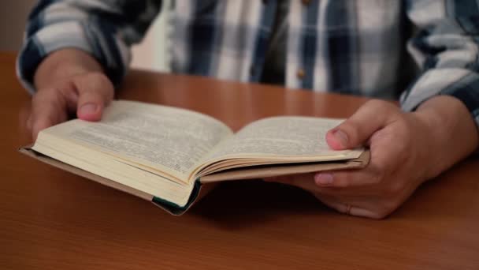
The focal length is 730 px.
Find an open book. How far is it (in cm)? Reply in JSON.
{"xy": [186, 150], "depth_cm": 57.2}
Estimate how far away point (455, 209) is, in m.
0.58
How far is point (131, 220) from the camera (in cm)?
54.1
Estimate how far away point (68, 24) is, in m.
0.83
